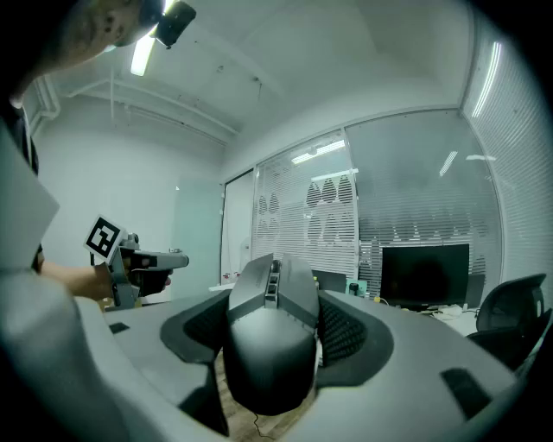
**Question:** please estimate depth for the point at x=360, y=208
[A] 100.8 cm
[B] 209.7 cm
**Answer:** A

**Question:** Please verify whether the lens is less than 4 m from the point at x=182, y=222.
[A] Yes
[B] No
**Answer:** A

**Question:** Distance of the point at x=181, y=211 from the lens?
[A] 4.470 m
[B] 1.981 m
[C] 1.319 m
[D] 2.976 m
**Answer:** B

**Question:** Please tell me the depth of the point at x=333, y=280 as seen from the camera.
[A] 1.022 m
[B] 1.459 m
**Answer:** A

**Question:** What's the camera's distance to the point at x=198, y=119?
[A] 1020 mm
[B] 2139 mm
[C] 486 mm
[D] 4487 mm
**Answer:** B

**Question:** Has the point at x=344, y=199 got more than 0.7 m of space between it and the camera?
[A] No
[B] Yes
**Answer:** B

